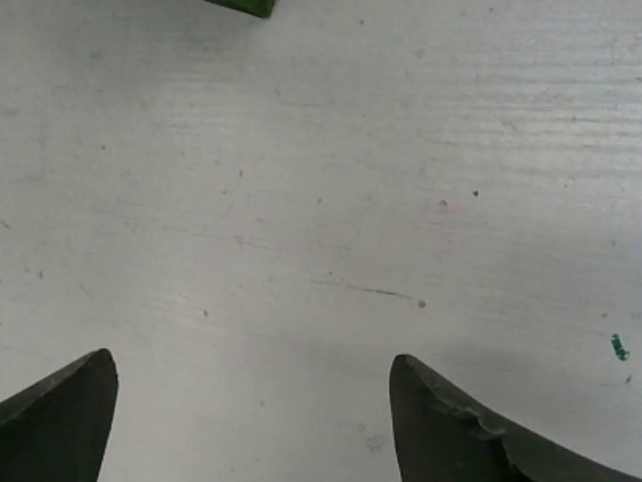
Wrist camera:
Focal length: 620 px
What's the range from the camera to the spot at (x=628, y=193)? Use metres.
I'd say 0.192 metres.

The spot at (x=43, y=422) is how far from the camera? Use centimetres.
Approximately 10.1 centimetres.

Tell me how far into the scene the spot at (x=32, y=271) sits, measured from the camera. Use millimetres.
It's roughly 295 millimetres from the lens.

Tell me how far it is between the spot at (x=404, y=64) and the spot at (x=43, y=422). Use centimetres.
~16.5 centimetres

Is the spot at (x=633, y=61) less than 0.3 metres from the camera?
yes

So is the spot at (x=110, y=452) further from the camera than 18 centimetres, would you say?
yes

